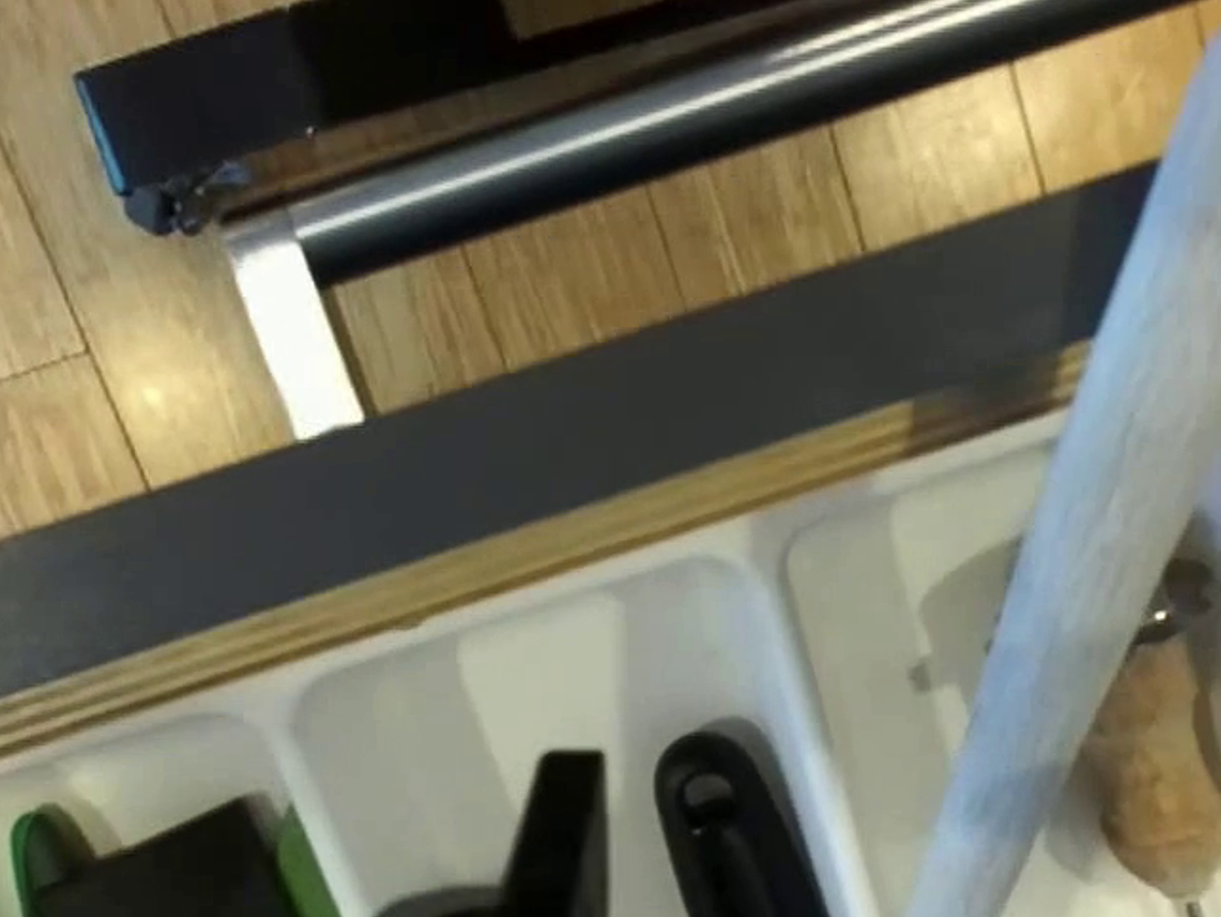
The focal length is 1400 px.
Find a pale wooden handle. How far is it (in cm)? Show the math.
Pixel: (1143, 748)
Endpoints: (1101, 787), (1209, 760)
Size in the image = sqrt((1209 - 1101)^2 + (787 - 760)^2) = 111 px
Actual size: about 2.3 cm
Depth = focal length * actual size / size in the image = 1400 * 2.3 / 111 = 29.0 cm
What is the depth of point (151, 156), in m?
0.854
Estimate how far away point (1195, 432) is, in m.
0.165
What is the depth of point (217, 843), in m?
0.288
